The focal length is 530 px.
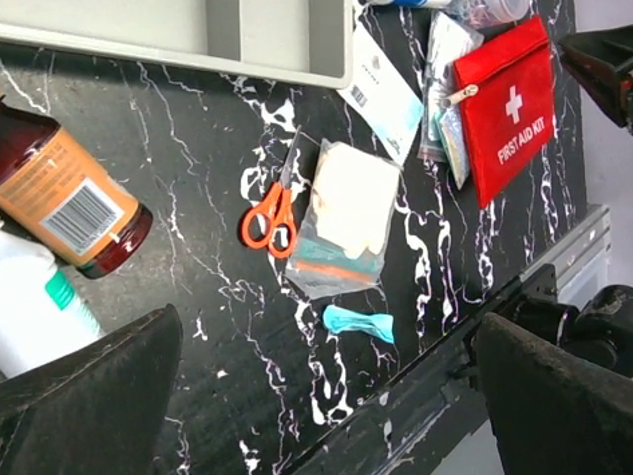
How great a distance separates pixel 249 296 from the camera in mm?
346

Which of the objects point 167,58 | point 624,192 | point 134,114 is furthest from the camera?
point 624,192

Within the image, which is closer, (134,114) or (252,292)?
(134,114)

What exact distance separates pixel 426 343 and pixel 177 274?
0.867ft

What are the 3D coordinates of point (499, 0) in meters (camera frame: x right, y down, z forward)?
(0.150, -0.194, 0.429)

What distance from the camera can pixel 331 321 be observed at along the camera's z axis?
39.2cm

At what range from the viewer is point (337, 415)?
41.0cm

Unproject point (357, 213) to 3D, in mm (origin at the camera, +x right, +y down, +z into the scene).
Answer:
(31, -18, 392)

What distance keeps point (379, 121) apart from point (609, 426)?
1.174ft

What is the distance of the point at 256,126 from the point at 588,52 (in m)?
0.29

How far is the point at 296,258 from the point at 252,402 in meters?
0.10

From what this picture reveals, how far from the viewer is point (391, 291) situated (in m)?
0.44

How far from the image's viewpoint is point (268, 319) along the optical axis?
1.174ft

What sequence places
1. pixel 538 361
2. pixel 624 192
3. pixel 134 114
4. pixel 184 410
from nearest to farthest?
pixel 538 361 → pixel 134 114 → pixel 184 410 → pixel 624 192

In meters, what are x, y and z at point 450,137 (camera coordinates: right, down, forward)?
(0.117, -0.087, 0.457)

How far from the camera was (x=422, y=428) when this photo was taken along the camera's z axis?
492 mm

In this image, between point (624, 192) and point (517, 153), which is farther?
point (624, 192)

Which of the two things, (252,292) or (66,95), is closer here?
(66,95)

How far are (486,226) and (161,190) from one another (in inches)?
14.06

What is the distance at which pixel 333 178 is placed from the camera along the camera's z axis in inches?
14.56

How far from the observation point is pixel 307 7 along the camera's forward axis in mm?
358

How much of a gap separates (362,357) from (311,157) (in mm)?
168

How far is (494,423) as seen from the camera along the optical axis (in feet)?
0.41
